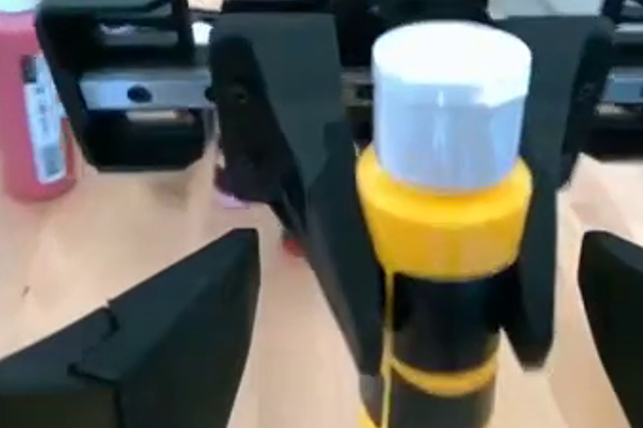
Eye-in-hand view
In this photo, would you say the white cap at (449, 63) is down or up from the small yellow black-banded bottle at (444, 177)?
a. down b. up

b.

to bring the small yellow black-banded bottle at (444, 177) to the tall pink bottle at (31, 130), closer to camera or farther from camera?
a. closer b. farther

b.

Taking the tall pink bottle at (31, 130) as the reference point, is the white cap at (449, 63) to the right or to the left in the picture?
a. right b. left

a.

